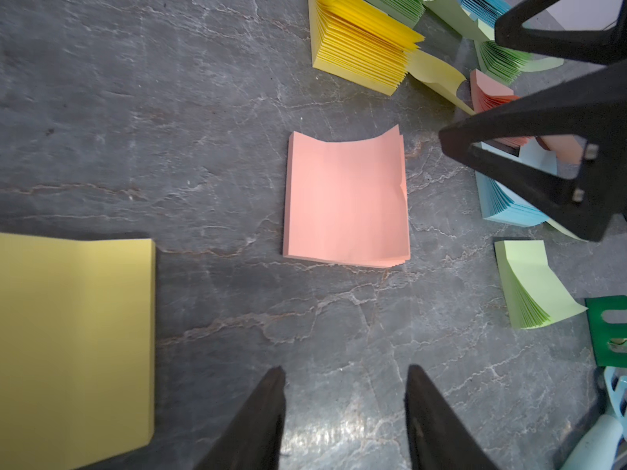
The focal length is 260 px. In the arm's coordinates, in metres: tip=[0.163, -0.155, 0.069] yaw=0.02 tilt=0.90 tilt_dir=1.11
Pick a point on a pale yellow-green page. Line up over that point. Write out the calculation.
Pale yellow-green page: pixel (58, 299)
Spot straight below the gripper: (285, 360)
Offset right in the picture ≈ -0.093 m
Offset up in the picture ≈ 0.027 m
Picture right, in the arm's axes = (cos(yaw), sin(yaw)) = (cos(0.02), sin(0.02)) = (1.000, 0.020)
Picture up, in the arm's axes = (-sin(yaw), cos(yaw)) = (-0.020, 1.000)
Move = offset right * picture right + offset up * picture up = -0.093 * (1.000, 0.020) + 0.027 * (-0.020, 1.000) = (-0.094, 0.025) m
Goal = tip + move = (0.163, -0.155) + (-0.094, 0.025) = (0.069, -0.130) m
Distance to move = sqrt((-0.094)^2 + 0.025^2) = 0.097 m
Lined up to begin with (within 0.02 m)? 0.097 >= 0.02, so no
